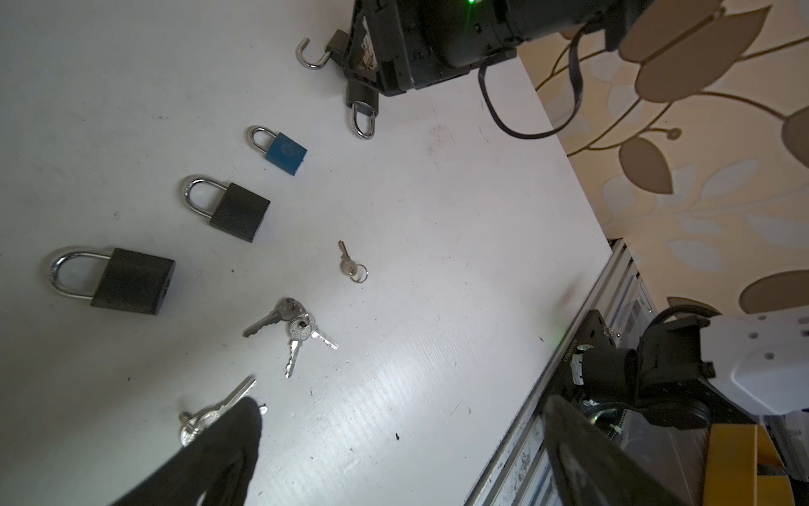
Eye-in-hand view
distance from camera to the black padlock at column 360, row 95: 0.278 m.
the small key at column 287, row 310 depth from viewpoint: 0.209 m.
